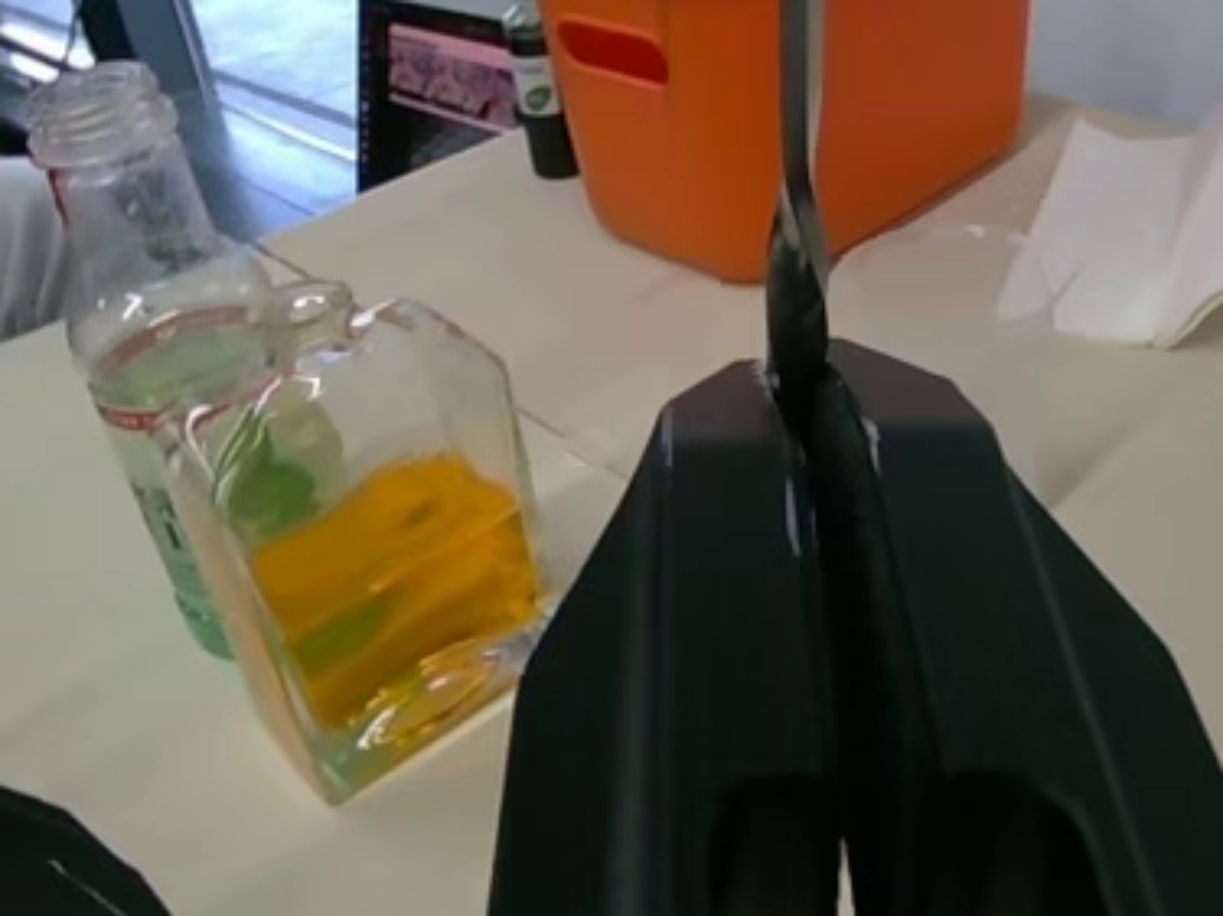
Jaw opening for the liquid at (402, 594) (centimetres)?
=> 7.9 cm.
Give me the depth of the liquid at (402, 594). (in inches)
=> 14.3 in.
